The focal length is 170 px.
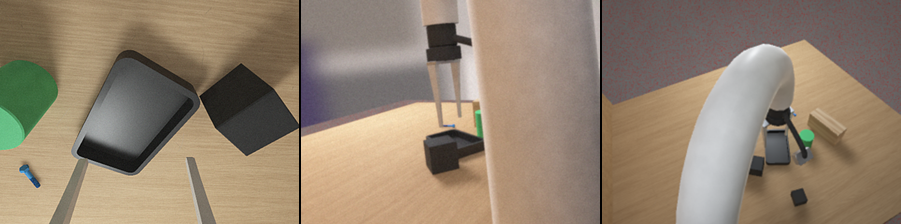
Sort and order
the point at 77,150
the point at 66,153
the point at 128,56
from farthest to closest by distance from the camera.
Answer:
1. the point at 66,153
2. the point at 77,150
3. the point at 128,56

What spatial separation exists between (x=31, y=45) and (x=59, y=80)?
0.032 m

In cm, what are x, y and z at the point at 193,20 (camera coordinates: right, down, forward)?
(3.2, -6.8, 12.9)

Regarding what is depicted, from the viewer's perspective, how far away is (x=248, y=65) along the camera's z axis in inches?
5.89

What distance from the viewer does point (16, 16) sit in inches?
4.89

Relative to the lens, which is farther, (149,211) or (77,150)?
(149,211)

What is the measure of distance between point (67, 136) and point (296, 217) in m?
0.429

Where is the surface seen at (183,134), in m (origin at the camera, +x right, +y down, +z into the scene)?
(0.038, 0.026, 0.196)

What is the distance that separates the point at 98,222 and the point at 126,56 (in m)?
0.318

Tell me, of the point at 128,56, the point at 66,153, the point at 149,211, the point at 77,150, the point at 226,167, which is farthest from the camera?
the point at 149,211

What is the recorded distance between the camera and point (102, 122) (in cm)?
17.8

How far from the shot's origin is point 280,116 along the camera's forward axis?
4.81 inches

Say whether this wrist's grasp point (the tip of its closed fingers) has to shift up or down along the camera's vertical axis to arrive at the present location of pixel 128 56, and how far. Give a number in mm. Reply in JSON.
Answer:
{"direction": "up", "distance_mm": 78}

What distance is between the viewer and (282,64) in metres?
0.150

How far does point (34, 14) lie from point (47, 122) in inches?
3.98

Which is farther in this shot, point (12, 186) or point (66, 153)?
point (12, 186)

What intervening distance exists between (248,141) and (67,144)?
18.3 centimetres

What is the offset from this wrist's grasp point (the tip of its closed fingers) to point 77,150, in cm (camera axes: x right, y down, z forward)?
(-6.6, 0.4, 4.8)

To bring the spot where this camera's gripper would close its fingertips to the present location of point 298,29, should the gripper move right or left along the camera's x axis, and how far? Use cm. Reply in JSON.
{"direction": "right", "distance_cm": 12.5}

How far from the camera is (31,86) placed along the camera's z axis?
0.126 metres

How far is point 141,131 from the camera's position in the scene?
18.7cm

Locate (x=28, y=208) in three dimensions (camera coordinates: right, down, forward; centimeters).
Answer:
(-19.7, 15.6, 28.2)

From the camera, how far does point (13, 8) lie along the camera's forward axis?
122mm

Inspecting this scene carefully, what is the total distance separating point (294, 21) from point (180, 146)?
0.151 meters

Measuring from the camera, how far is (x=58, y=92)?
16.0 cm

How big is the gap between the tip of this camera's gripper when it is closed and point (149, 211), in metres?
0.213
